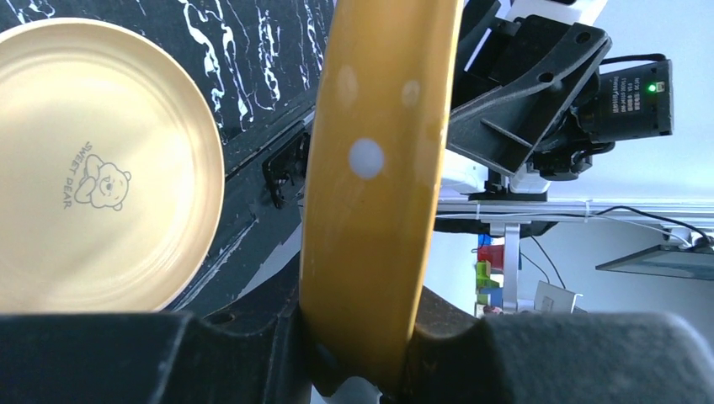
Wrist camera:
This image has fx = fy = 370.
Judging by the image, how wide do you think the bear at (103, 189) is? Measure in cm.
approximately 3.1 cm
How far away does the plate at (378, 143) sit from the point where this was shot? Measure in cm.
approximately 6.0 cm
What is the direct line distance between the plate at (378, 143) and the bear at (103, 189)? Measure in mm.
approximately 258 mm
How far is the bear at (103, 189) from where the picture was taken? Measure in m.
approximately 0.249 m
